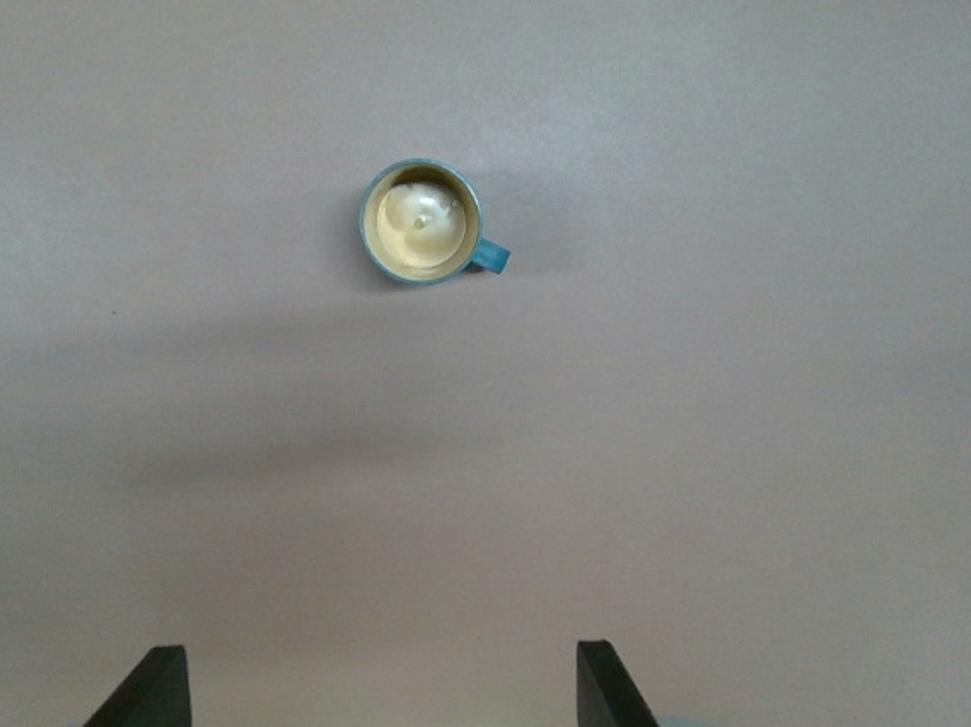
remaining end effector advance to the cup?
389 mm
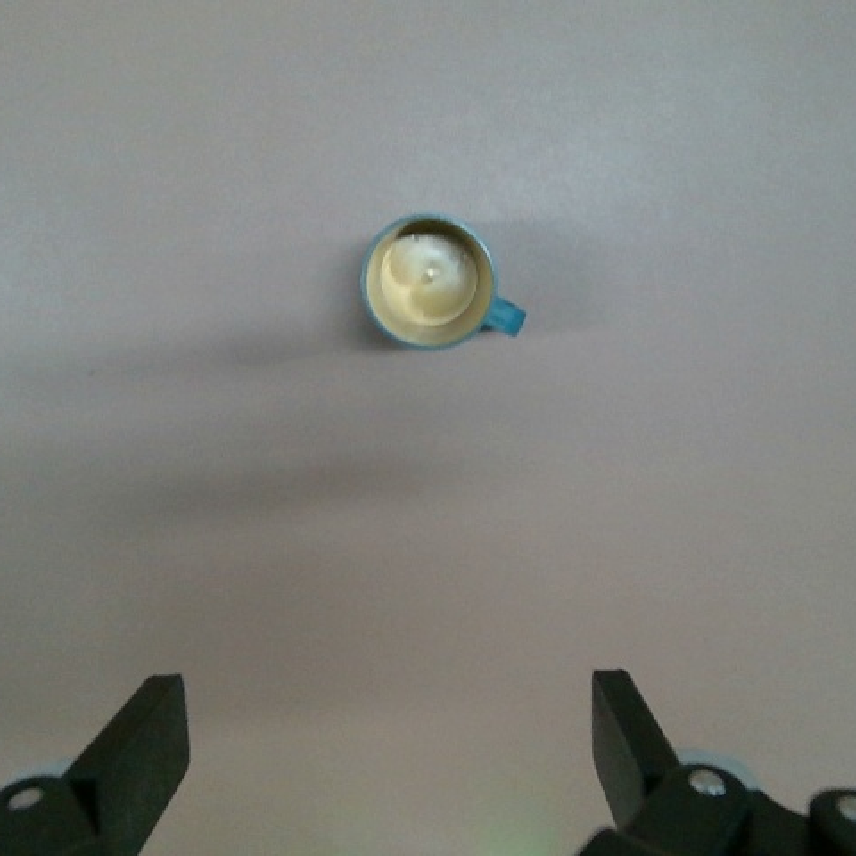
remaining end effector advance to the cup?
362 mm
